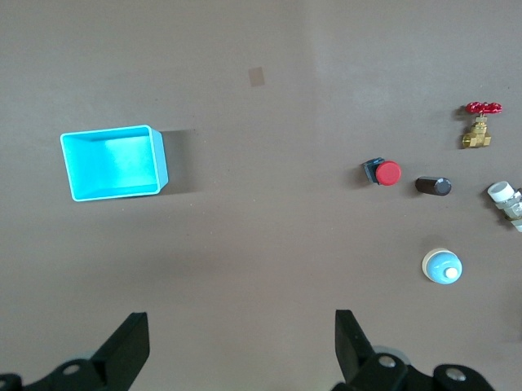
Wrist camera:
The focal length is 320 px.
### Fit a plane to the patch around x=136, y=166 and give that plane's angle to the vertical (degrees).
~90 degrees.

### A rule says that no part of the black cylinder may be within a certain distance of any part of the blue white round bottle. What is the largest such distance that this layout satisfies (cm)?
~11.1 cm.

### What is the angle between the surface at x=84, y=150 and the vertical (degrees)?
~8 degrees.

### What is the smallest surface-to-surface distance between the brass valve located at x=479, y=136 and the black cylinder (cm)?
~7.8 cm.

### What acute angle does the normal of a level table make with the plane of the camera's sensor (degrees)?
~81 degrees.

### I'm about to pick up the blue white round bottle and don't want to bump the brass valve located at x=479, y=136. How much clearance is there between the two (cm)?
~18.2 cm.

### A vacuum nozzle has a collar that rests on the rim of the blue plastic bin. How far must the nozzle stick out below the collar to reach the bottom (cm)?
~7.0 cm.

